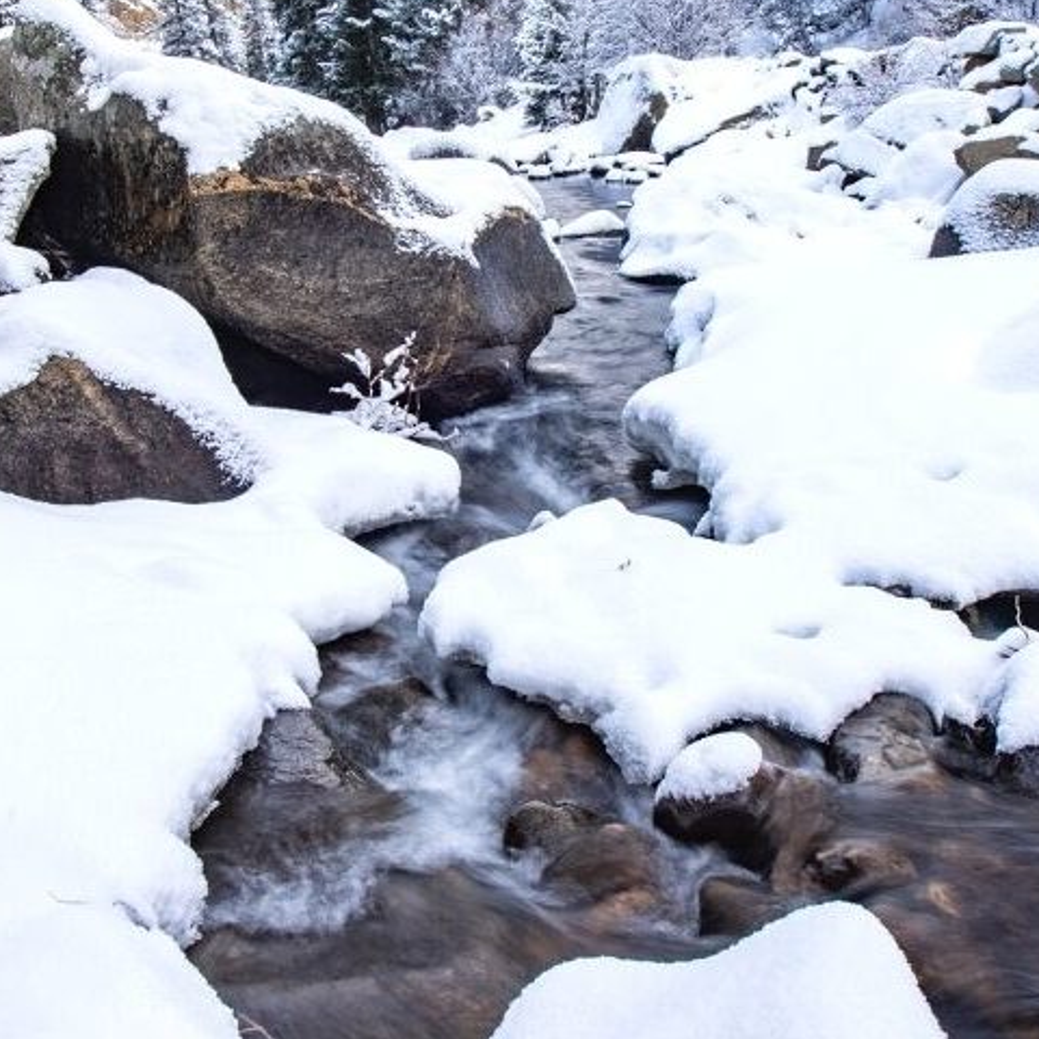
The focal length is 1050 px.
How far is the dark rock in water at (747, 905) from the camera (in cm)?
336.3
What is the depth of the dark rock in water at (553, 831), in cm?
380.3
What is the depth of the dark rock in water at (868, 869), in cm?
343.9
